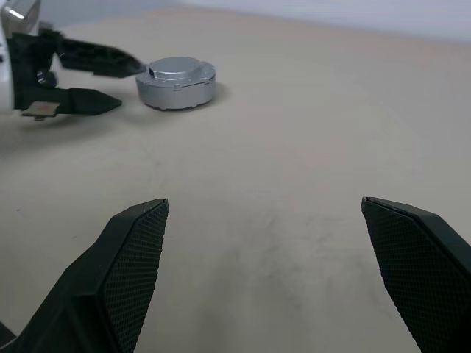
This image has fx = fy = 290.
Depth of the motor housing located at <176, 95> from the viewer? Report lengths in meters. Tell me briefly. The motor housing located at <176, 95> is at a depth of 0.313m.
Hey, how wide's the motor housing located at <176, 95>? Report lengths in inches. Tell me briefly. The motor housing located at <176, 95> measures 3.4in across.
